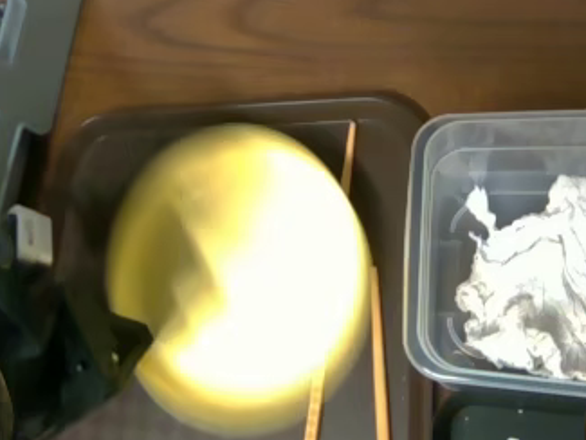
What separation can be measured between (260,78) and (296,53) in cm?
3.4

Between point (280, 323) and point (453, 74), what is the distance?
0.695 feet

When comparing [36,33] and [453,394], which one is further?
[36,33]

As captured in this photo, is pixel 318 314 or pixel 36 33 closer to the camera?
pixel 318 314

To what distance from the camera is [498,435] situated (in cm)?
34.2

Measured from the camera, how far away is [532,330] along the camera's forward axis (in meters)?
0.325

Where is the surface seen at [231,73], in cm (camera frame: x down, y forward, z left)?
(-11.7, 46.3, 4.9)

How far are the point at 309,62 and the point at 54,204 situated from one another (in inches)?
9.16

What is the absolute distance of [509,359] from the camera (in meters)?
0.325

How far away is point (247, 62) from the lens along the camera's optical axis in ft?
1.515

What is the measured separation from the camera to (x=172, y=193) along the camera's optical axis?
44.4 centimetres

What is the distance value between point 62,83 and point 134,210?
150 millimetres

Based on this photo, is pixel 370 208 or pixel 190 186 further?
pixel 190 186

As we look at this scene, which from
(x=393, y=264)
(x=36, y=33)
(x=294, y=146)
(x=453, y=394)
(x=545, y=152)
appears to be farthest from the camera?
(x=36, y=33)

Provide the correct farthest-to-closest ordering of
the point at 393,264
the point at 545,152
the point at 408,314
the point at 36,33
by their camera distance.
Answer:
1. the point at 36,33
2. the point at 393,264
3. the point at 545,152
4. the point at 408,314

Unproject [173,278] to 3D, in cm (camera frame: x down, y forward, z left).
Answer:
(4.2, 42.4, 8.6)

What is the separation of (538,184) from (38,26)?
1.335 feet

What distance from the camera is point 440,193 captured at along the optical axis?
0.303 metres

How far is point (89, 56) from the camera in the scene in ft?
1.665

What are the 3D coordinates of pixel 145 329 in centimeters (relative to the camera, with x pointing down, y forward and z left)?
(7.3, 39.4, 9.9)

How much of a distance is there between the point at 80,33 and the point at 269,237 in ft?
0.892

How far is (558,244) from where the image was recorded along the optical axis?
33.9 cm

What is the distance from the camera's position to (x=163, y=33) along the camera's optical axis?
0.493m
